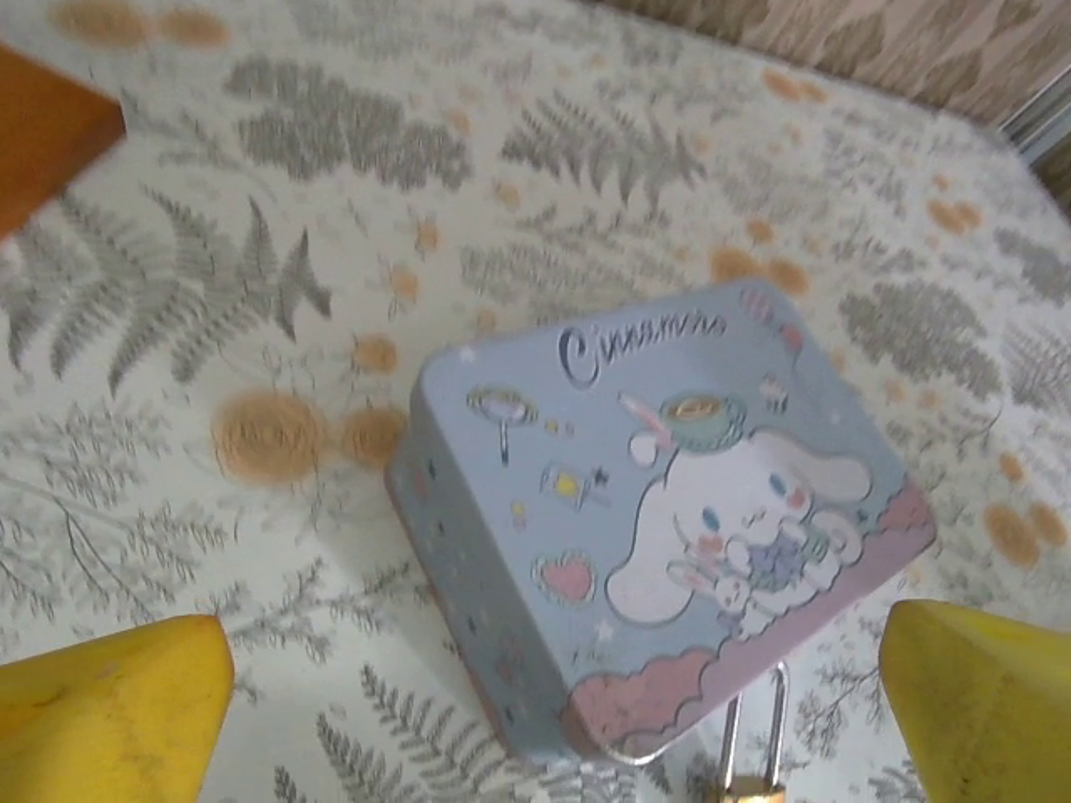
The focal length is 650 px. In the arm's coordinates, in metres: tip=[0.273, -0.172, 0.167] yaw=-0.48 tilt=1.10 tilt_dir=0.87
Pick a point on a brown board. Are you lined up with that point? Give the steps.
Brown board: pixel (57, 124)
Going straight down, the gripper lands at: (372, 753)
Error right in the image ~ -0.160 m
Error up in the image ~ 0.216 m
Image right, in the arm's axes = (cos(yaw), sin(yaw)) = (cos(-0.48), sin(-0.48)) = (0.887, -0.462)
Image up, in the arm's axes = (-sin(yaw), cos(yaw)) = (0.462, 0.887)
Move = error right * image right + error up * image up = -0.160 * (0.887, -0.462) + 0.216 * (0.462, 0.887) = (-0.042, 0.266) m
New position = tip + move = (0.273, -0.172) + (-0.042, 0.266) = (0.231, 0.094) m
Length of the move = sqrt((-0.042)**2 + 0.266**2) = 0.269 m
Lined up (within 0.02 m)? 0.269 >= 0.02, so no
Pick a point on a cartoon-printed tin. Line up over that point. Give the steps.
Cartoon-printed tin: pixel (645, 494)
Going straight down, the gripper lands at: (372, 753)
Error right in the image ~ 0.063 m
Error up in the image ~ 0.067 m
Image right, in the arm's axes = (cos(yaw), sin(yaw)) = (cos(-0.48), sin(-0.48)) = (0.887, -0.462)
Image up, in the arm's axes = (-sin(yaw), cos(yaw)) = (0.462, 0.887)
Move = error right * image right + error up * image up = 0.063 * (0.887, -0.462) + 0.067 * (0.462, 0.887) = (0.087, 0.030) m
New position = tip + move = (0.273, -0.172) + (0.087, 0.030) = (0.360, -0.142) m
Length of the move = sqrt(0.087**2 + 0.030**2) = 0.092 m
Lined up to begin with (within 0.02 m)? 0.092 >= 0.02, so no
